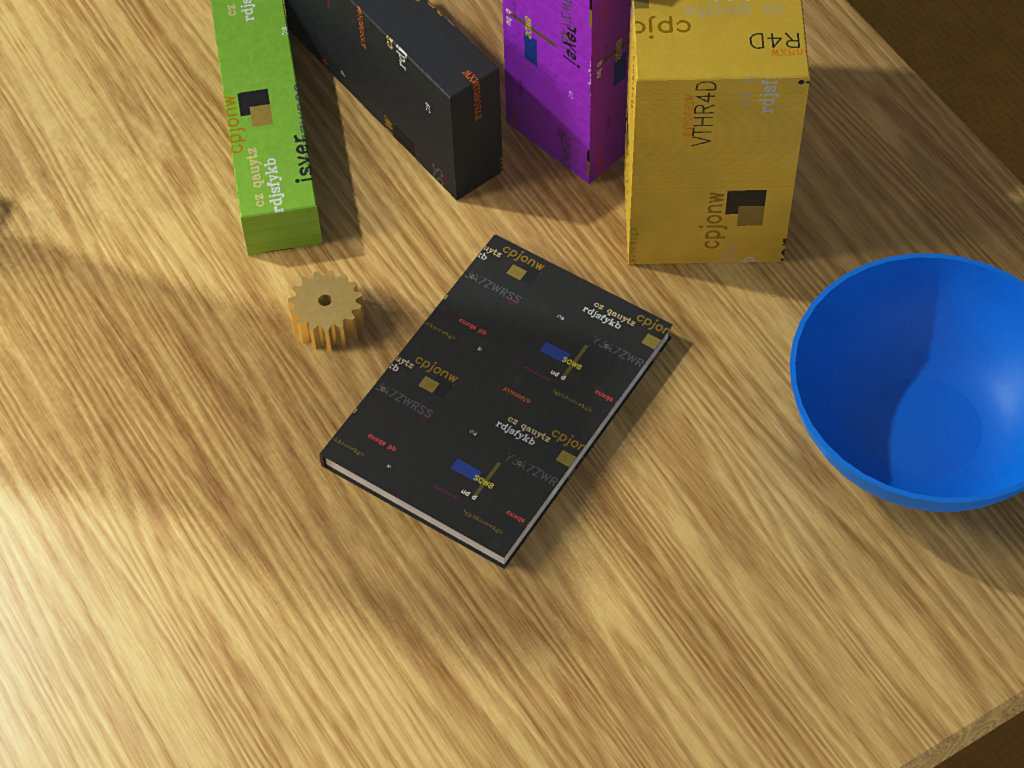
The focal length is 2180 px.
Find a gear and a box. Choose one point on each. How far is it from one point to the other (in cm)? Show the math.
Gear: at (326, 310), depth ≈ 123.7 cm
Box: at (265, 126), depth ≈ 128.8 cm
Difference across the image ≈ 11.8 cm
Depth difference = 128.8 - 123.7 = 5.1 cm
Straight-line distance = √(difference across the image² + depth difference²) = √(11.8² + 5.1²) = 12.9 cm
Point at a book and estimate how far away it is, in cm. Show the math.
Location: (497, 399)
Opposite edges: (414, 335), (584, 458)
Apparent span = √((584 - 414)² + (458 - 335)²) = 210 px
Real span ≈ 12.2 cm
Depth = focal length × real span / apparent span = 2180 × 12.2 / 210 = 126.6 cm
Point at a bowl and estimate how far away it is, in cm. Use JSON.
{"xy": [917, 380], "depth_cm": 122.4}
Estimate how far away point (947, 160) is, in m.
1.313
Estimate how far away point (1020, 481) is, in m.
1.156
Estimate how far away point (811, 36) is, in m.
1.368
